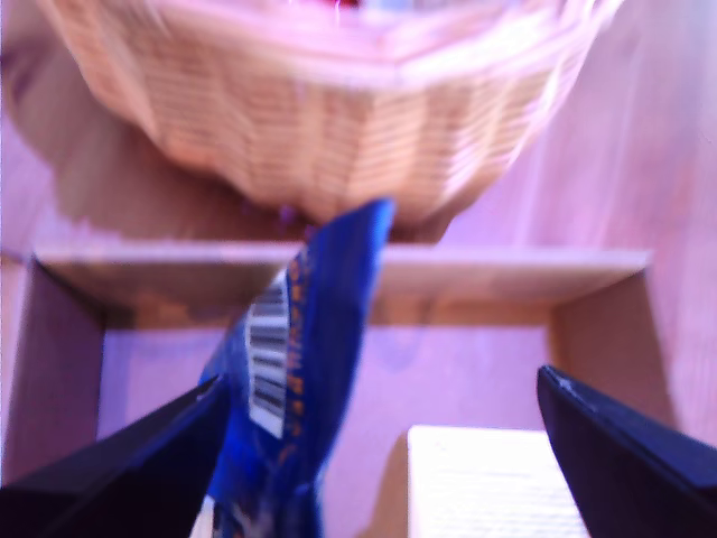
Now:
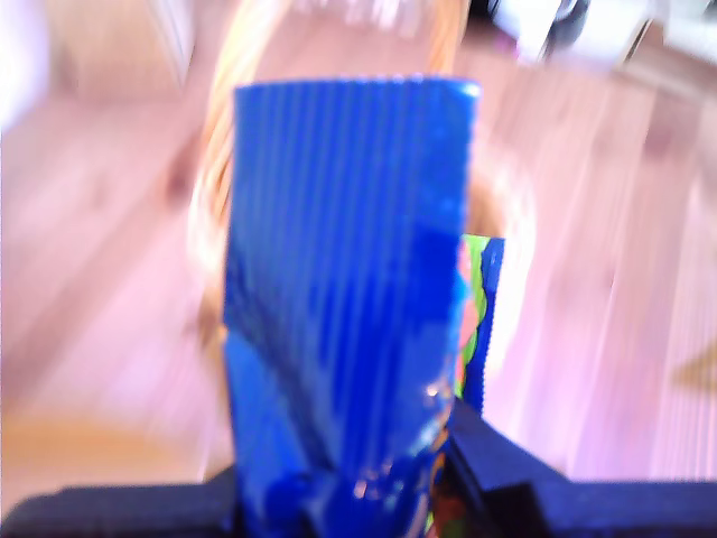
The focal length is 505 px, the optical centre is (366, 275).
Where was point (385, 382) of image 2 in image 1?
moved
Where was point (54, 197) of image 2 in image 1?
out of view
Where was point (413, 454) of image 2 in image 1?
moved
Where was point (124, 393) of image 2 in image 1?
out of view
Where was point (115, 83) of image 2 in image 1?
out of view
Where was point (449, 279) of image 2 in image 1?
moved
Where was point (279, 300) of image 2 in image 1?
moved
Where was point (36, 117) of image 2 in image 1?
out of view
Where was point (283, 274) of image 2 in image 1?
moved
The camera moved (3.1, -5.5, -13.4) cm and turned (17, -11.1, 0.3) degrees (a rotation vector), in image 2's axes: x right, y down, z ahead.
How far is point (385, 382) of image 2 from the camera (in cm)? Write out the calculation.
In image 1: it moved, so can't triangulate
Depth ≈ 6.2 cm
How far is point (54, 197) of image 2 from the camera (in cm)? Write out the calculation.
In image 1: out of view, so can't triangulate
Depth ≈ 46.0 cm
